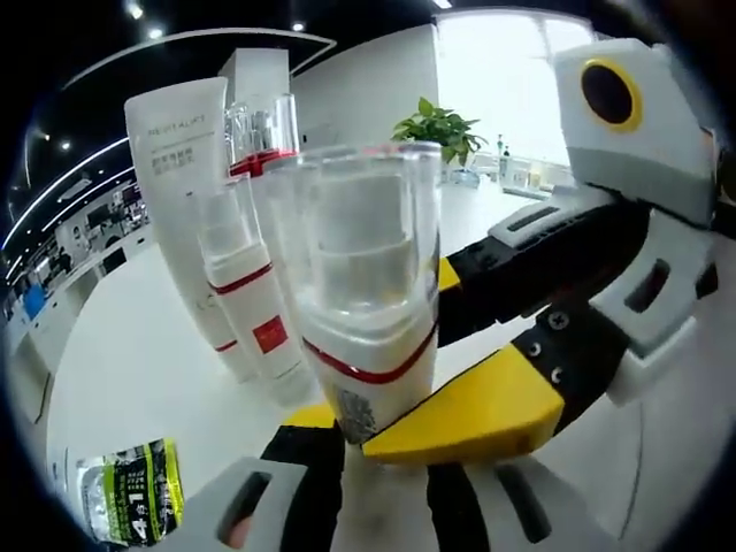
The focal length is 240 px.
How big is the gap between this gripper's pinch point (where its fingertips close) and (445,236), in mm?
266

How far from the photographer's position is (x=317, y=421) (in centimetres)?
8.2

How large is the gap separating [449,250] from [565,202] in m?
0.217

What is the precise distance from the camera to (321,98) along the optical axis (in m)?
2.367

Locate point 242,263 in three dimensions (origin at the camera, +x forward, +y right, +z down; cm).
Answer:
(8.2, -5.2, -1.0)

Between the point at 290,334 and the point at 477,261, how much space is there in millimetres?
88

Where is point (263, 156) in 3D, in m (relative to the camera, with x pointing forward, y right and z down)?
(0.105, -0.061, -0.071)

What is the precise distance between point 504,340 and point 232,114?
0.739 feet

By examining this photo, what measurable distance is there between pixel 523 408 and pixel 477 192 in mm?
768

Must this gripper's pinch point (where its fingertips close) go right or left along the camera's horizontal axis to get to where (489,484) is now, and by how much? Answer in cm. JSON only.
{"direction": "right", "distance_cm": 3.2}

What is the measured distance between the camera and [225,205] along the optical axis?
0.074 metres

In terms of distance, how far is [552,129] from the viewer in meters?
1.314

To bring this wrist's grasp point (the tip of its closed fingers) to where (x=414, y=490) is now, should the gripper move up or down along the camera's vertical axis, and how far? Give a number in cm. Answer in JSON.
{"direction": "down", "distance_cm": 4.0}

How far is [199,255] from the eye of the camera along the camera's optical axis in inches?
3.77

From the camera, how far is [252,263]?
0.281 feet

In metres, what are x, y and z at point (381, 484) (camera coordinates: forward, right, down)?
(0.085, 0.001, 0.089)

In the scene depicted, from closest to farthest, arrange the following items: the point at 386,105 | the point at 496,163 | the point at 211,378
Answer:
1. the point at 211,378
2. the point at 496,163
3. the point at 386,105

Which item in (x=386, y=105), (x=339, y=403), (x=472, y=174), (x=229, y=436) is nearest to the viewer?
(x=339, y=403)

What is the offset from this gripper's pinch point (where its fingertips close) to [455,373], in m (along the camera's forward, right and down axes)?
(0.014, 0.050, 0.000)

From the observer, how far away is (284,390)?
11.8 cm

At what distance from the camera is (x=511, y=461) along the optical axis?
5.1 centimetres

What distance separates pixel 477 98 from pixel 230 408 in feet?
8.257

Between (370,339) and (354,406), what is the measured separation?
0.079 ft

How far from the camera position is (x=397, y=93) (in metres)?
1.901

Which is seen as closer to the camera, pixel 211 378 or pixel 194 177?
pixel 194 177

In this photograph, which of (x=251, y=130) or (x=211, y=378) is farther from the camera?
(x=211, y=378)
